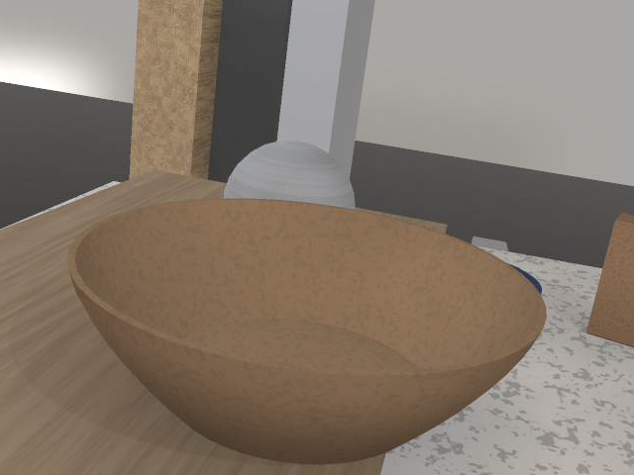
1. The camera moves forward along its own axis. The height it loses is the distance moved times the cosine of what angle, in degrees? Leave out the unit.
73
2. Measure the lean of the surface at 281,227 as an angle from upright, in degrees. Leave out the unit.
26
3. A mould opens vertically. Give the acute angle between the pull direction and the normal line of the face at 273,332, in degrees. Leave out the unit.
0
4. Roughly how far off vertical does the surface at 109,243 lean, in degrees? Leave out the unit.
24
